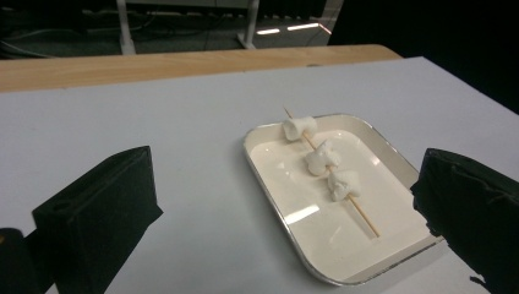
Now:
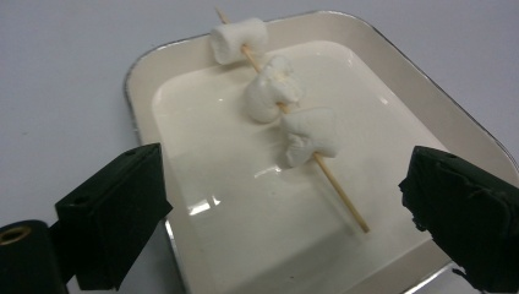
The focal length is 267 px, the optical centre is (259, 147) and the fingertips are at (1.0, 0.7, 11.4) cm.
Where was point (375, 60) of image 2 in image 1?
[372, 144]
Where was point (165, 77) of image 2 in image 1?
[256, 144]
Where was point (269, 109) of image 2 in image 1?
[321, 168]
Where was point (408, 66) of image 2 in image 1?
[392, 150]
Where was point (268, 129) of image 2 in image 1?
[318, 179]
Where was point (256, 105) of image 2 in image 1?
[314, 165]
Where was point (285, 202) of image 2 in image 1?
[333, 220]
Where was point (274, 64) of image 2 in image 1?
[326, 144]
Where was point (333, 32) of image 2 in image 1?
[347, 126]
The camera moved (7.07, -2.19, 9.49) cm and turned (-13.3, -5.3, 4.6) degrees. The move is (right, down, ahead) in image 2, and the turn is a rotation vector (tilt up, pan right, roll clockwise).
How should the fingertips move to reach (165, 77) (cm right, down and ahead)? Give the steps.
In image 1: (256, 144)
Lens distortion: small
Without the rotation = (256, 144) rotated by (13.3, 5.3, -4.6) degrees = (278, 80)
Shift in x = 278 − 165 = 113 px
Pixels from centre = 278 − 259 = 19 px
Depth = (focal length × move right − pixels from centre × move ahead) / shift = (267 × 7.07 − 19 × 9.49) / 113 = (1887.69 − 180.31) / 113 = 1707.38 / 113 = 15.1 cm
Right of the camera = (x − centre x) × depth / focal length = (165 − 259) × 15.1 / 267 = -5.3 cm
Down from the camera = (y − centre y) × depth / focal length = (77 − 147) × 15.1 / 267 = -4.0 cm
From the fingertips = (right, down, depth) − fingertips = (-5.3, -4.0, 15.1) − (1.0, 0.7, 11.4) = (-6.3, -4.7, 3.7) cm
If I closed now, would that point be between the fingertips? no
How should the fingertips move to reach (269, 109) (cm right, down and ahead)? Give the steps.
In image 1: (321, 168)
Lens distortion: small
Without the rotation = (321, 168) rotated by (13.3, 5.3, -4.6) degrees = (348, 99)
Shift in x = 348 − 269 = 79 px
Pixels from centre = 348 − 259 = 89 px
Depth = (focal length × move right − pixels from centre × move ahead) / shift = (267 × 7.07 − 89 × 9.49) / 79 = (1887.69 − 844.61) / 79 = 1043.08 / 79 = 13.2 cm
Right of the camera = (x − centre x) × depth / focal length = (269 − 259) × 13.2 / 267 = 0.5 cm
Down from the camera = (y − centre y) × depth / focal length = (109 − 147) × 13.2 / 267 = -1.9 cm
From the fingertips = (right, down, depth) − fingertips = (0.5, -1.9, 13.2) − (1.0, 0.7, 11.4) = (-0.5, -2.6, 1.8) cm
If I closed now, would that point be between the fingertips? no
